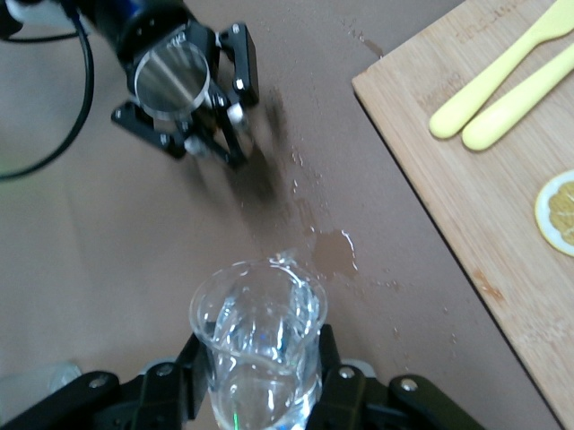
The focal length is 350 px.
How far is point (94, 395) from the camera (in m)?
0.102
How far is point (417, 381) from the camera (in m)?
0.107
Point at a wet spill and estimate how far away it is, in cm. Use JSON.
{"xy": [334, 254], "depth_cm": 30.1}
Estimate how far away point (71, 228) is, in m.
0.435
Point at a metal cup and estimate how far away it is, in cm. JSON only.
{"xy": [170, 74], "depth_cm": 22.6}
